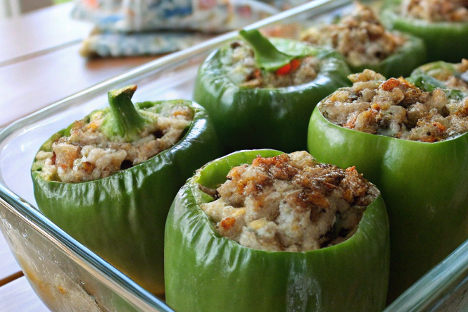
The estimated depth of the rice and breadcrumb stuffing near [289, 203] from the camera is 0.469 m.
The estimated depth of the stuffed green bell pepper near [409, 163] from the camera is 0.508 m.
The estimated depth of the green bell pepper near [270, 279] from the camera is 0.452 m.
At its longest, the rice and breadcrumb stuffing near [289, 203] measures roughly 0.074 m.
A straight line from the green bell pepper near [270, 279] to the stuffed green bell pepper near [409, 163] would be 0.093 m long.
